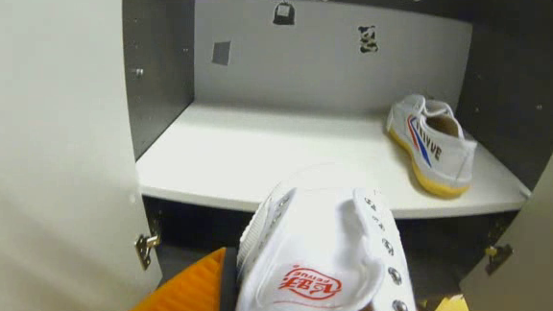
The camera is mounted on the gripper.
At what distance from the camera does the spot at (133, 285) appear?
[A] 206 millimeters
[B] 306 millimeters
[B]
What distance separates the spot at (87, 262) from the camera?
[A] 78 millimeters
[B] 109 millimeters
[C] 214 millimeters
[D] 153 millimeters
[C]
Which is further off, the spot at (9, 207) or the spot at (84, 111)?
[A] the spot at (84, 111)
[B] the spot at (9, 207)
[A]
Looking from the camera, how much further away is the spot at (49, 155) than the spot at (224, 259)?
23 millimeters.
